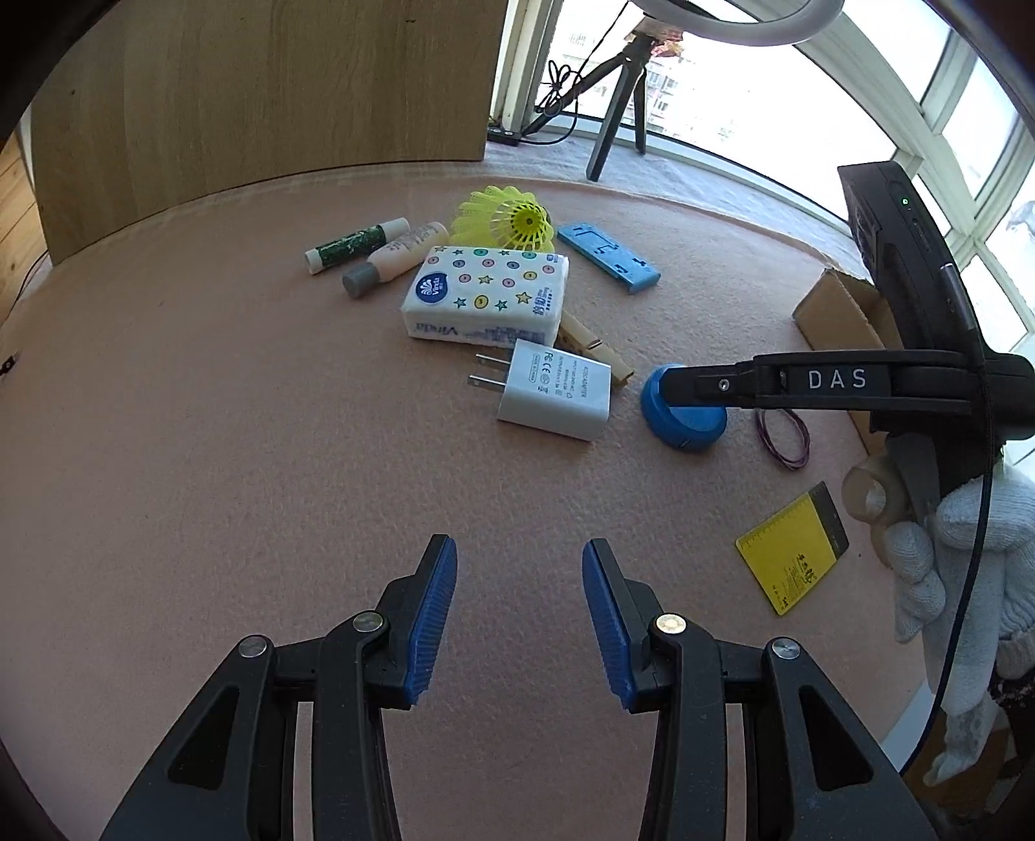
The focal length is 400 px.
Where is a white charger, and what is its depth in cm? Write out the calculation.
Pixel: (558, 393)
Opposite edges: (531, 426), (550, 347)
Size in pixels = √((550 - 531)² + (426 - 347)²) = 81 px
Actual size ≈ 3.7 cm
Depth = focal length × actual size / size in pixels = 400 × 3.7 / 81 = 18.3 cm
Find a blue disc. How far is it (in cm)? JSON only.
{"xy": [684, 427], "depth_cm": 18.3}
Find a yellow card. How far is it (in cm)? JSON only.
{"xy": [795, 547], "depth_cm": 17.9}
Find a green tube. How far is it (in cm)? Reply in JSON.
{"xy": [361, 243], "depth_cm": 21.1}
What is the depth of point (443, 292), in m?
0.177
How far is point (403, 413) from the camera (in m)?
0.175
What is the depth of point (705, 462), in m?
0.194
